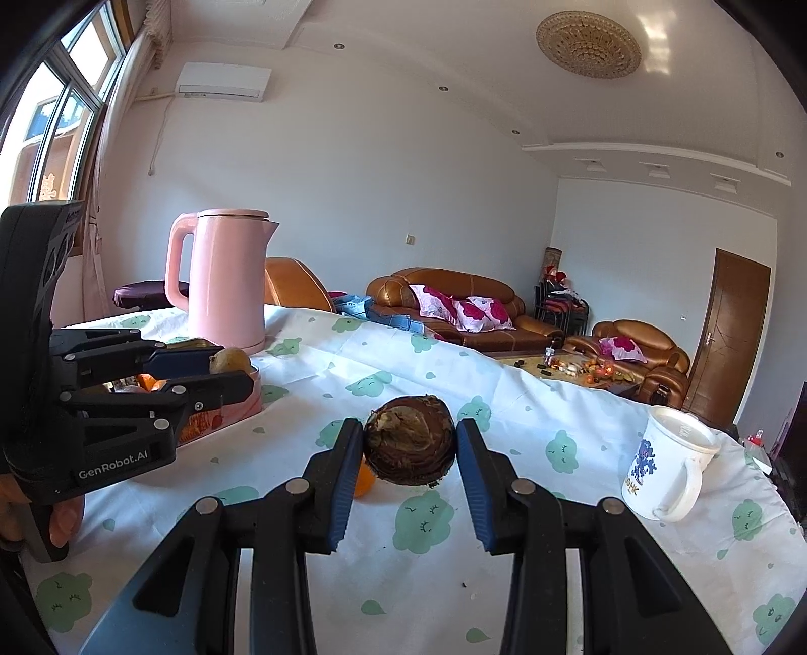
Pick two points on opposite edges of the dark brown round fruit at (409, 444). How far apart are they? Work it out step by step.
Actual size ≈ 3.4 cm
Endpoints: (408, 396), (411, 485)
Size in pixels = √((411 − 408)² + (485 − 396)²) = 89 px
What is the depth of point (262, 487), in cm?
20.3
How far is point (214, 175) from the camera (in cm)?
179.2
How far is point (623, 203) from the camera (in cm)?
317.7
